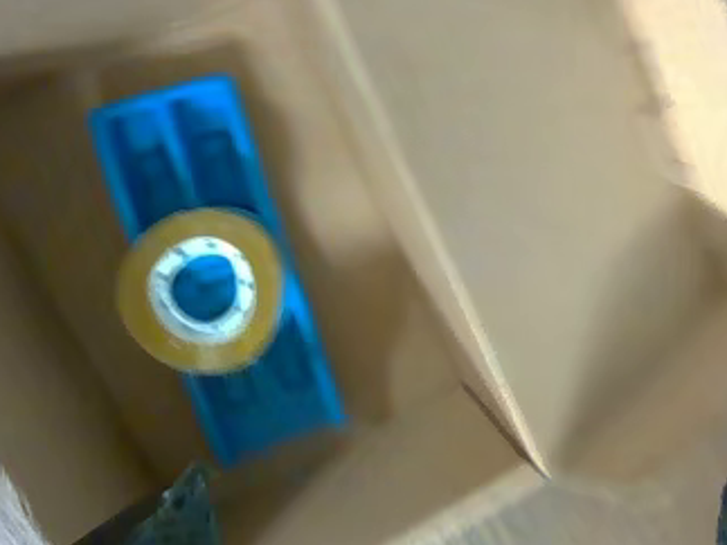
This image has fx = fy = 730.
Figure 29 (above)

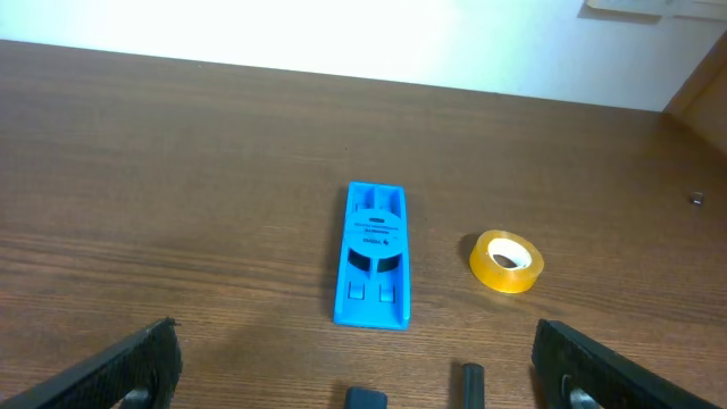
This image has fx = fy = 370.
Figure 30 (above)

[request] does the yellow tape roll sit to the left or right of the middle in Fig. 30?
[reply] right
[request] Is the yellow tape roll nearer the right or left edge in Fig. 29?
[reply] left
